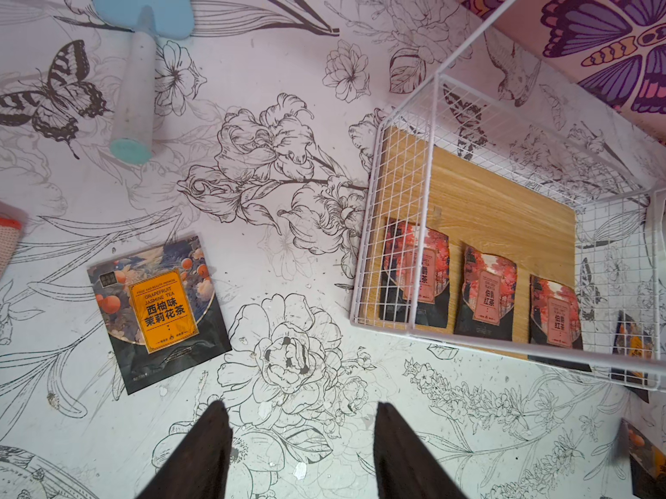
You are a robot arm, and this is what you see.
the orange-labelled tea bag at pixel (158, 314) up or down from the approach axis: down
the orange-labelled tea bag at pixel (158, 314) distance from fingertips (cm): 16.5
